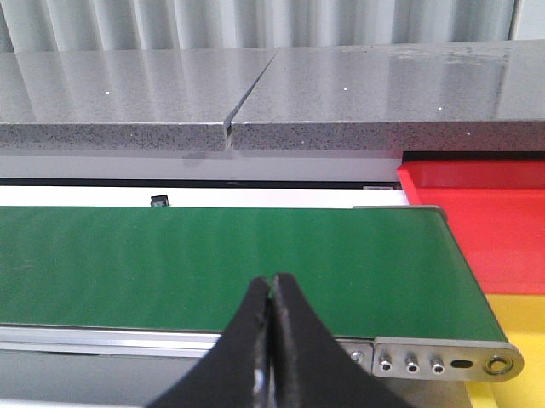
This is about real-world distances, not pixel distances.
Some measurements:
point 229,152 / point 496,210 distance - 33.0 centimetres
point 412,100 to point 492,371 depth separation - 33.0 centimetres
further back: point 336,22 or point 229,152 - Point 336,22
camera depth of point 420,147 - 51.0 centimetres
point 496,210 depth value - 49.2 centimetres
point 492,371 to point 412,100 straight line - 40.6 centimetres
camera range to point 65,120 - 56.1 centimetres
